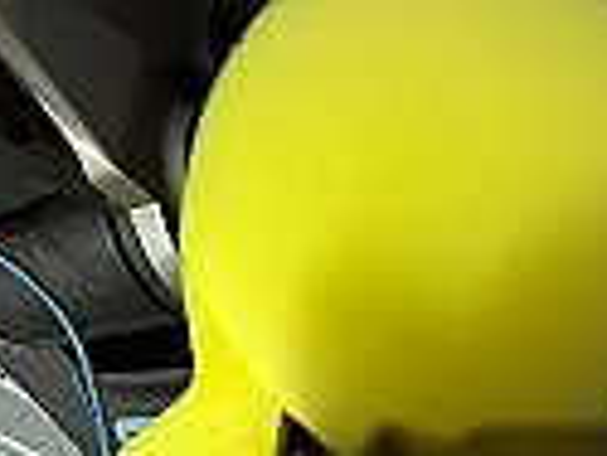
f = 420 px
Which one is deeper in the image, point (128, 152) or point (186, 104)? point (186, 104)
Of point (75, 138) and point (41, 327), which is a longer way from the camera? point (41, 327)
What depth does the camera see point (2, 152) at? 0.142m
Point (118, 259) is how far from the camera? 0.186m
How far does the camera sit from point (75, 429)? 0.370m
Give me the direct distance from point (186, 104) to point (75, 429). 0.336m
How far do you reckon point (128, 152) is from point (118, 259)? 0.051m
